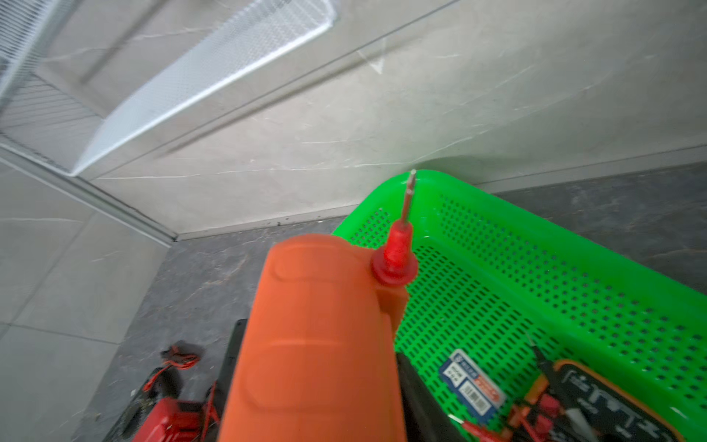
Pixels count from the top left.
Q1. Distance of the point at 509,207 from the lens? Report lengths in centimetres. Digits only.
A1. 23.0

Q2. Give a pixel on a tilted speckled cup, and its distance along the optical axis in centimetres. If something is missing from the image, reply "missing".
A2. missing

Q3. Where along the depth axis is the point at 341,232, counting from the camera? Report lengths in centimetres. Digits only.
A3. 31.6

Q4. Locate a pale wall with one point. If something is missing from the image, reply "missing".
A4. 497,96

